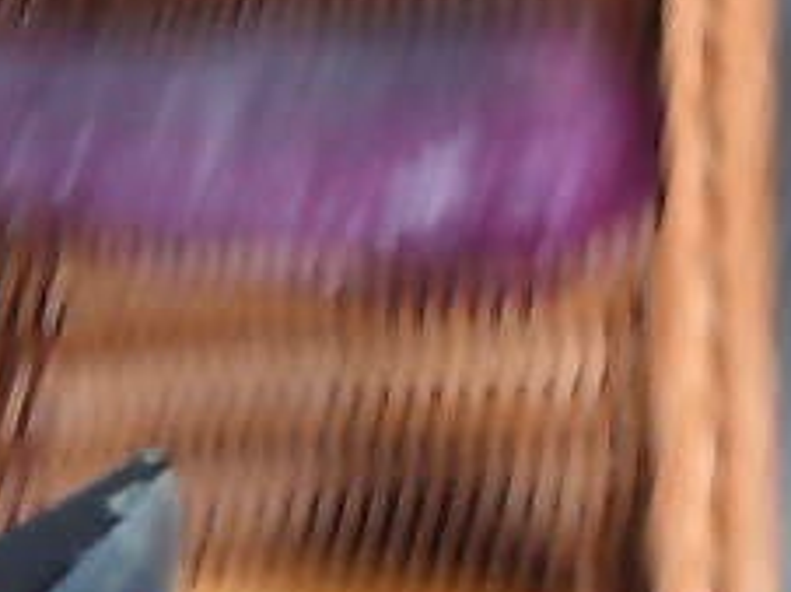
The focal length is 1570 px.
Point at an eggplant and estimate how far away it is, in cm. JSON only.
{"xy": [386, 145], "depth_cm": 21.7}
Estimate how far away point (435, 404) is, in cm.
27.9
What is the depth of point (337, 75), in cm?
22.5
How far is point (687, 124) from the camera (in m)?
0.21
